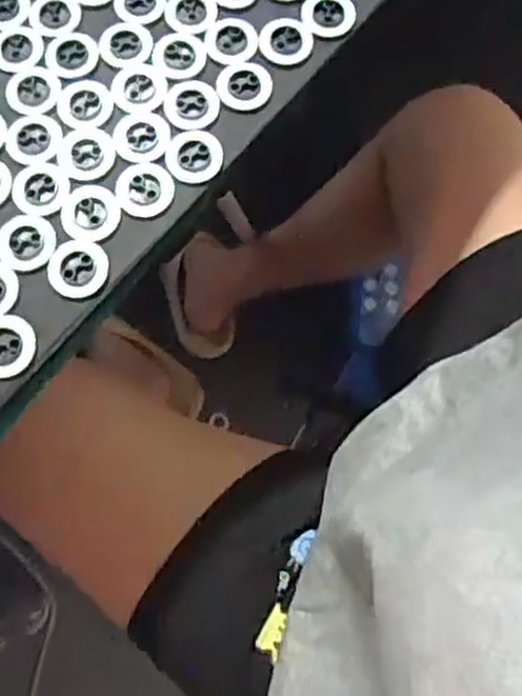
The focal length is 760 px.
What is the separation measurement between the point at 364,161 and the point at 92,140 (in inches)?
18.19

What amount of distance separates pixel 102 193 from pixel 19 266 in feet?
0.178

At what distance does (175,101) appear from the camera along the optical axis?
37.8 cm

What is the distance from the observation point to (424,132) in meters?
0.750

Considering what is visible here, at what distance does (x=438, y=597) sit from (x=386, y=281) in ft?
1.764

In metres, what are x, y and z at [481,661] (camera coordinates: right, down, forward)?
(0.062, 0.088, 0.238)

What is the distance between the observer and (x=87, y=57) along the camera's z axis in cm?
38.1

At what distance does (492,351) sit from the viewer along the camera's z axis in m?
0.442

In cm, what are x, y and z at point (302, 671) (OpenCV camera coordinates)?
(1.9, 15.9, 40.8)

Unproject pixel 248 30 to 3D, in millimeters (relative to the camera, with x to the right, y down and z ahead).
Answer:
(-7, -174, 393)

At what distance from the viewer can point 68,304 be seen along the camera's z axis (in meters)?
0.349

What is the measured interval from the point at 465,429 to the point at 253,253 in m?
0.652

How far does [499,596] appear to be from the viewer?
0.814 ft

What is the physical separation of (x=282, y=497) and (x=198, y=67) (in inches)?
12.12

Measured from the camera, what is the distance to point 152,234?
36.1cm

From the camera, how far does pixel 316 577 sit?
408 mm

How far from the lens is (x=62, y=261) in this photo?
0.351m

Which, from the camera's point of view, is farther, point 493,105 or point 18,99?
point 493,105

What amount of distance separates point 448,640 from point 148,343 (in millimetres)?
734
